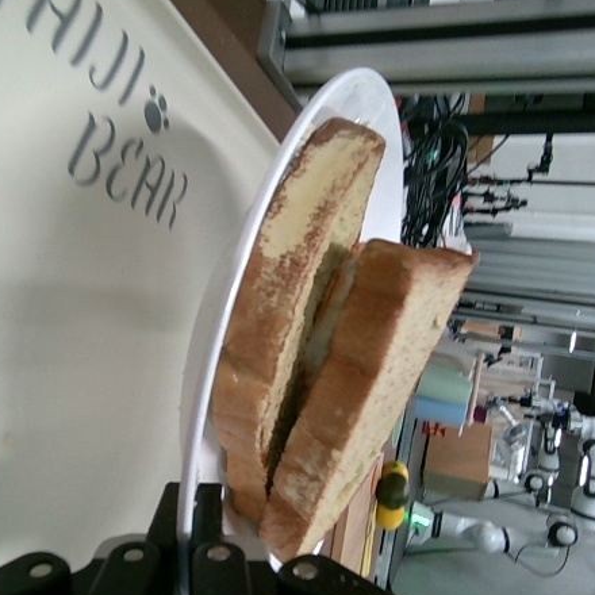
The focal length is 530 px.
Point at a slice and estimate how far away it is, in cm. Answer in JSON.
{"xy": [310, 229], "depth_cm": 13.2}
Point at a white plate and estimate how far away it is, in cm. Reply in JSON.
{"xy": [359, 96], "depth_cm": 17.0}
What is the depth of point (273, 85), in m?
0.353
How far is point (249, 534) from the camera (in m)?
0.189
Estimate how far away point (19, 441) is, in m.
0.188
